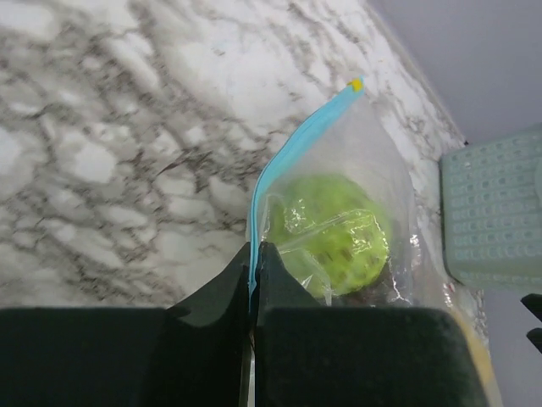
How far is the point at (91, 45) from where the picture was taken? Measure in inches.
The point at (91, 45) has a depth from the camera of 6.9in.
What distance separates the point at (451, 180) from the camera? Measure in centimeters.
The point at (451, 180) is at a depth of 57.6cm.
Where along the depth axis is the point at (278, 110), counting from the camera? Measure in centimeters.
The camera is separated from the point at (278, 110) by 28.5cm.
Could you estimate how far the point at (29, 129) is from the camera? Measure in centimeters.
The camera is separated from the point at (29, 129) by 14.9cm.
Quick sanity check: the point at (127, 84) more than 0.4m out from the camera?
No.
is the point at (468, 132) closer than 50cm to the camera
No.
